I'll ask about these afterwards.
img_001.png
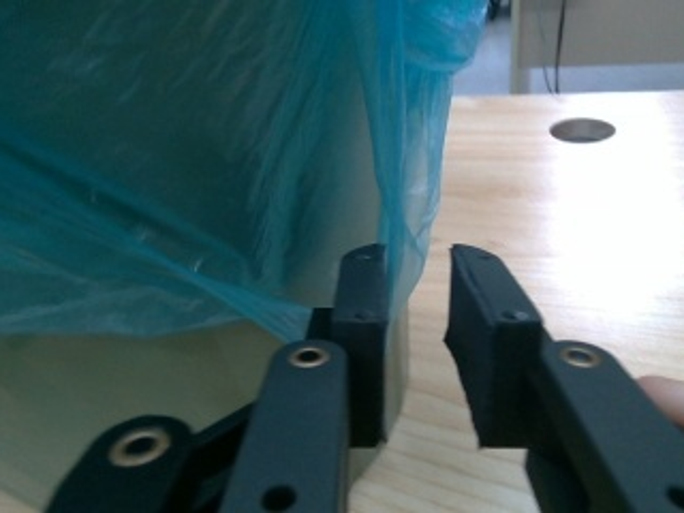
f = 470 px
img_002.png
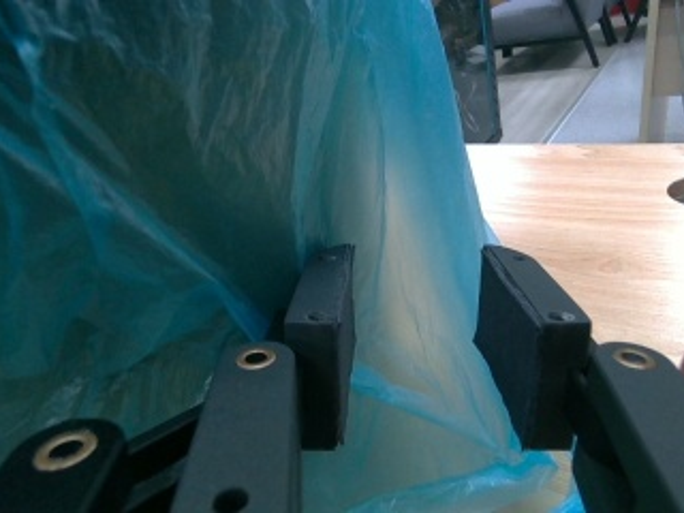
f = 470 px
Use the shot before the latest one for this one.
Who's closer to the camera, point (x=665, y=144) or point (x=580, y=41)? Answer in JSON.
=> {"estimate": "point (x=665, y=144)"}
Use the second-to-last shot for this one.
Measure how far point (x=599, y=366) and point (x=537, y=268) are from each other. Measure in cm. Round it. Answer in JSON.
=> {"estimate_cm": 19}
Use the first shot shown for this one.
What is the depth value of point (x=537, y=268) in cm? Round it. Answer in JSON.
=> {"estimate_cm": 25}
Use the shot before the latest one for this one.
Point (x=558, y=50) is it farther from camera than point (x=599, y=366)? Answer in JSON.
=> {"estimate": true}
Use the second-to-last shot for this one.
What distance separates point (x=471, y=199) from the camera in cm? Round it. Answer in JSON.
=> {"estimate_cm": 31}
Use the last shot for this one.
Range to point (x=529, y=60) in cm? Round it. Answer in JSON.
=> {"estimate_cm": 303}
